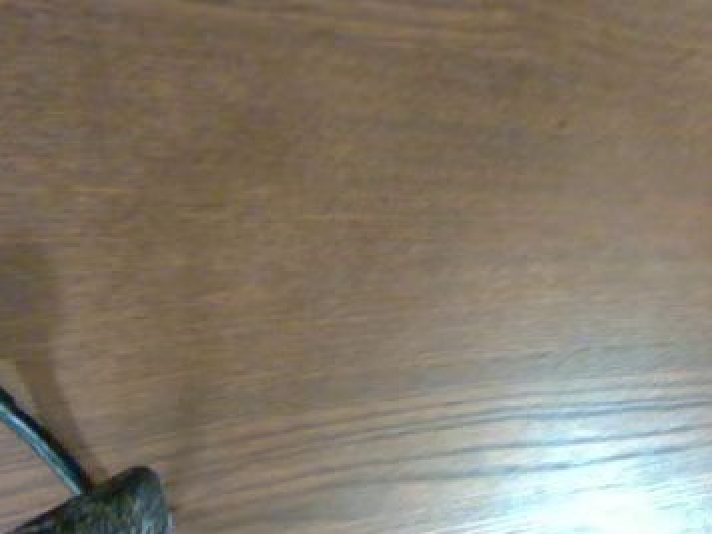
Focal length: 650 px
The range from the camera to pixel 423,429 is 24 centimeters.
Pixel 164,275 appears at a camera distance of 22 centimeters.
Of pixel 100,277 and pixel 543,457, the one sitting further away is pixel 543,457.
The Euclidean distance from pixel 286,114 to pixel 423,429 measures 12 centimeters.
